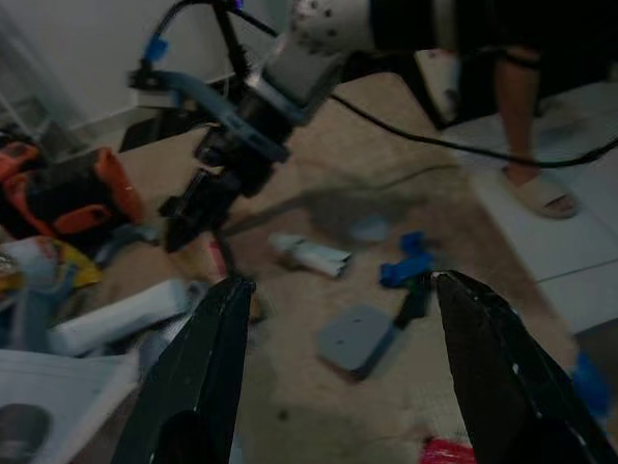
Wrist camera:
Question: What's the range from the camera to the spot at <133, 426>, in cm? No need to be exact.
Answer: 6

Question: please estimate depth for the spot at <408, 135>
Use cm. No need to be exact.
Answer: 42

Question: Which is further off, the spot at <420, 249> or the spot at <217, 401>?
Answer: spot at <420, 249>

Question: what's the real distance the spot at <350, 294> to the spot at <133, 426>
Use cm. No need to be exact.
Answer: 25

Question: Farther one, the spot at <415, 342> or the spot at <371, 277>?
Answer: spot at <371, 277>

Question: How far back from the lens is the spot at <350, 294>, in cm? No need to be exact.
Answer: 31

